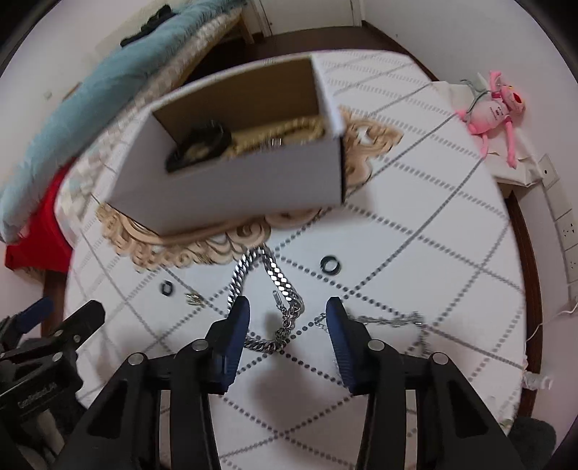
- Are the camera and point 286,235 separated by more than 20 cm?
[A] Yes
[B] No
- B
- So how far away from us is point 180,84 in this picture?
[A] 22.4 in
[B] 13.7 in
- A
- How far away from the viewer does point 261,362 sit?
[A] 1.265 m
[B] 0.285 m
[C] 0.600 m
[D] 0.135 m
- D
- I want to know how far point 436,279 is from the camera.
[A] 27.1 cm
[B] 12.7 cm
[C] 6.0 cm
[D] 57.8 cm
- B
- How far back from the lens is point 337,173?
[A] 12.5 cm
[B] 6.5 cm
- A
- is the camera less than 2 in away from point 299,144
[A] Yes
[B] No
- B
